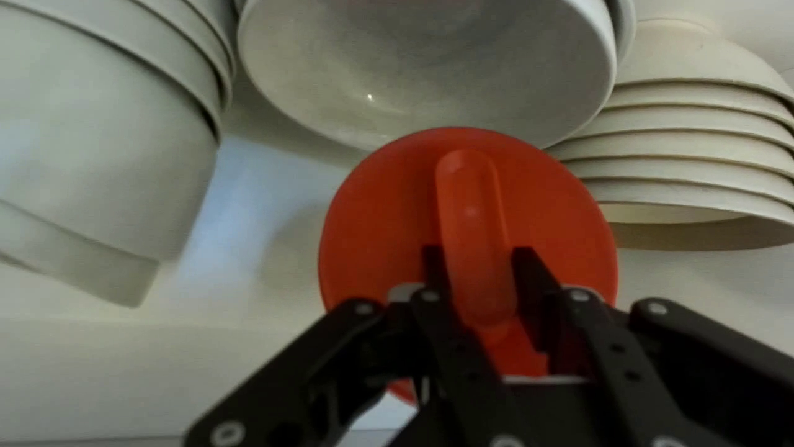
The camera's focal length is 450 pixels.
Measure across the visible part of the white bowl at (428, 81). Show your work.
Actual size: about 17.4 cm
Opposite edges: (247, 76), (615, 76)
Size in pixels = 615 - 247 = 368 px
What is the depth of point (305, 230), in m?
0.33
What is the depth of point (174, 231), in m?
0.20
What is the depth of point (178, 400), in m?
0.30
